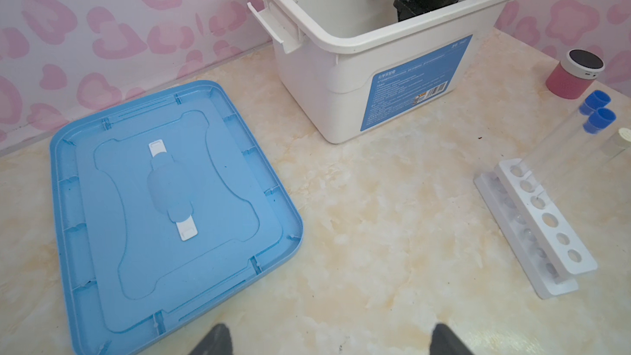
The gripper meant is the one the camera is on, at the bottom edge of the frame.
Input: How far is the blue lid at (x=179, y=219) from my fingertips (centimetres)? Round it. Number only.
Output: 32
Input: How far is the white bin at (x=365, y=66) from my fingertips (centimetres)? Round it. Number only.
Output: 29
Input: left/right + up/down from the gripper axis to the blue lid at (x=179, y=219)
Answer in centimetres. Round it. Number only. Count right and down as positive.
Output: -18, 12
